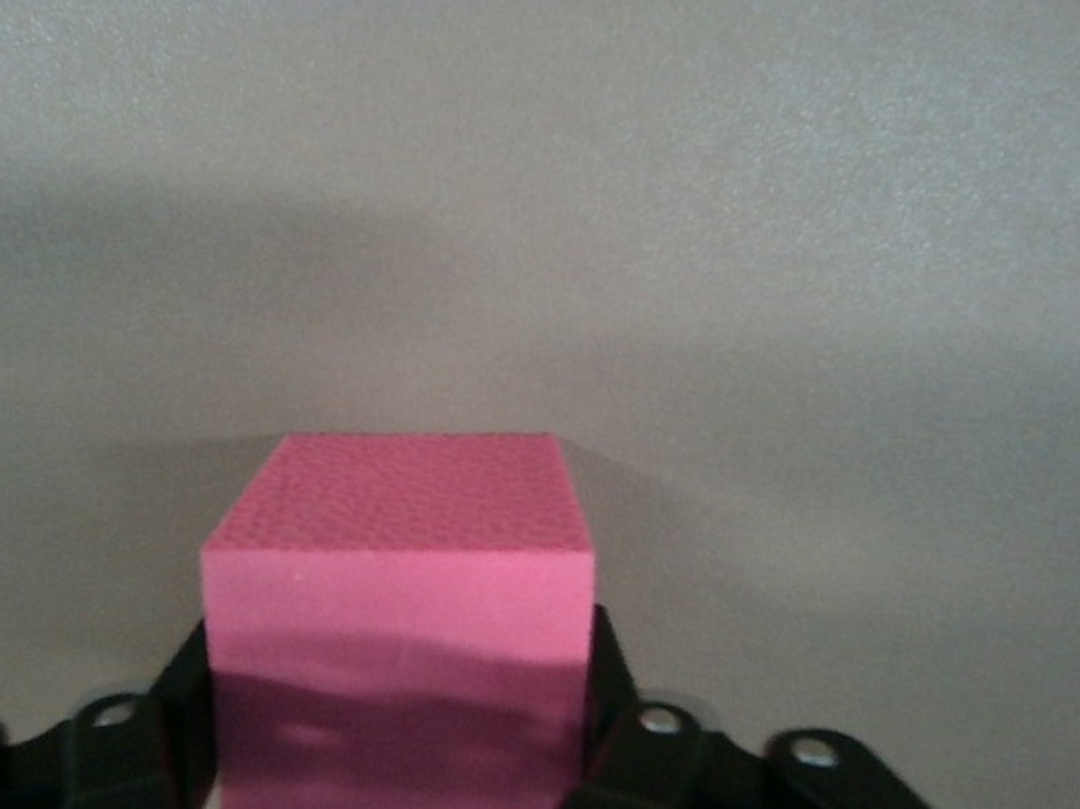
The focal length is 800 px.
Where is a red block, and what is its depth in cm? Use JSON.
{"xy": [400, 580], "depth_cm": 12.3}
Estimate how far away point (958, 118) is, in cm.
15.9
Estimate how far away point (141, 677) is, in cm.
18.6
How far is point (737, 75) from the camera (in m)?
0.158
